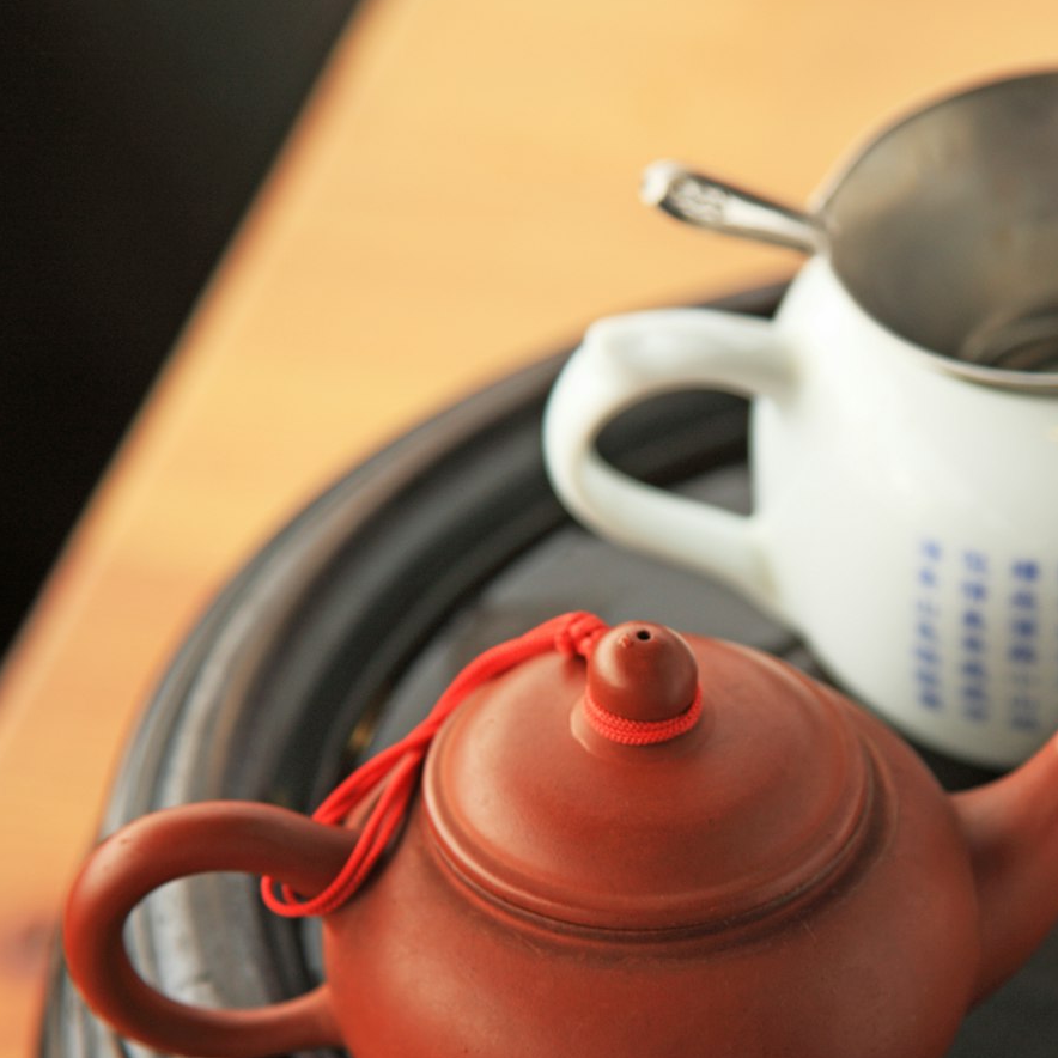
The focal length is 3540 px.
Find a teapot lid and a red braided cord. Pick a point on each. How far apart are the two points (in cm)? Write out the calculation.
Teapot lid: pixel (651, 784), depth ≈ 45.2 cm
Red braided cord: pixel (409, 754), depth ≈ 47.6 cm
Difference in the image plane ≈ 3.4 cm
Depth difference = 47.6 - 45.2 = 2.4 cm
Distance = √(difference in the image plane² + depth difference²) = √(3.4² + 2.4²) = 4.2 cm
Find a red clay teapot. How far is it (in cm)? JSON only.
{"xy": [626, 917], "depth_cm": 45.1}
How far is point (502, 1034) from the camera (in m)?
0.458
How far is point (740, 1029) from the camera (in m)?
0.455
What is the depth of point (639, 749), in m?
0.453
